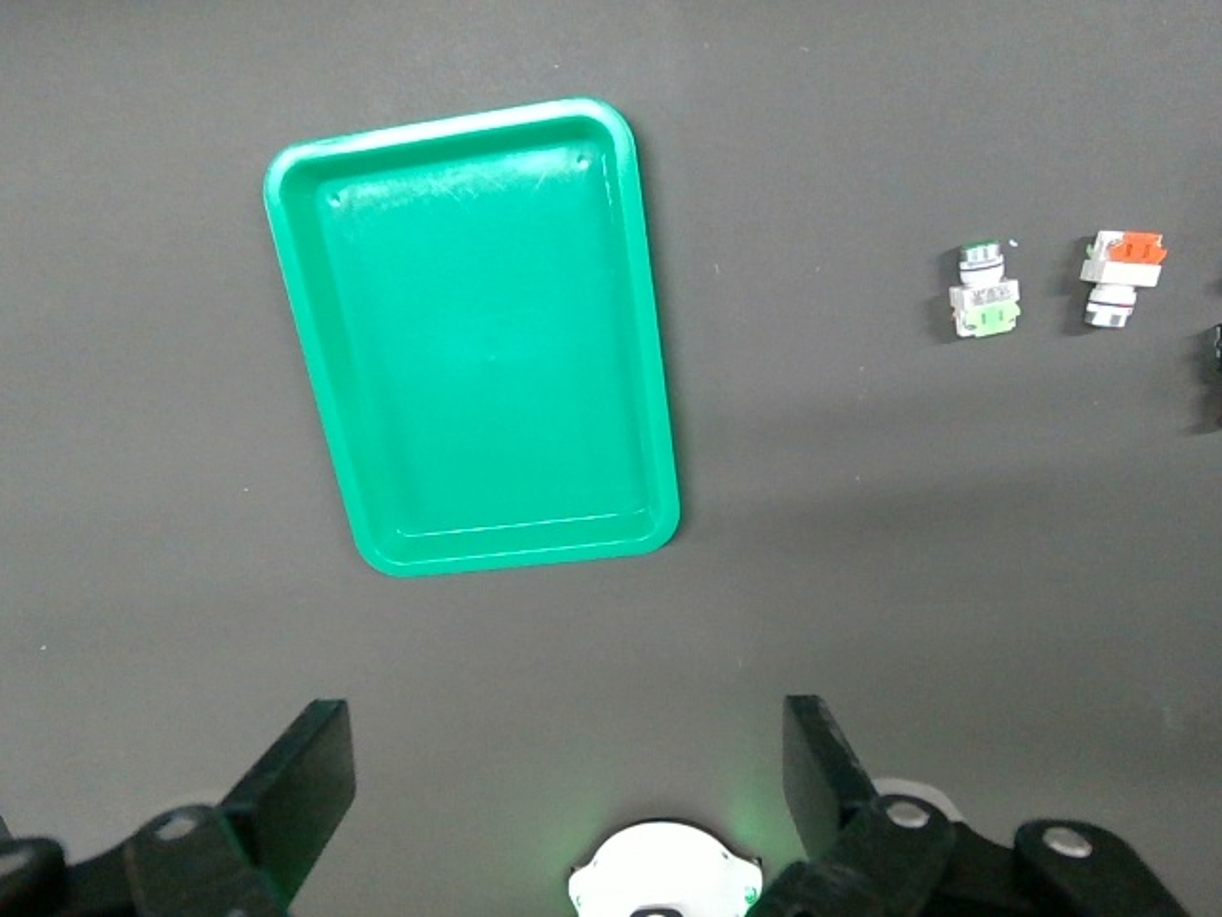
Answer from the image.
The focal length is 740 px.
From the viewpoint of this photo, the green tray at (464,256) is 54.6 cm away.
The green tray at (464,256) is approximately 26.0 cm in width.
